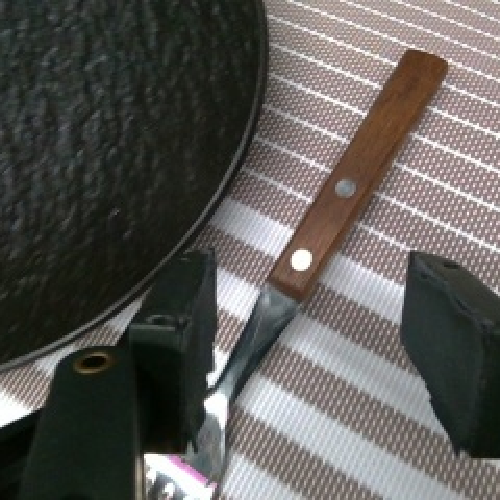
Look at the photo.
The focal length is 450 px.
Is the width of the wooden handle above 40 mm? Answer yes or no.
No.
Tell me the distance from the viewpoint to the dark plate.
166 mm.
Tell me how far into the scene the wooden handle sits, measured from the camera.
147 mm.
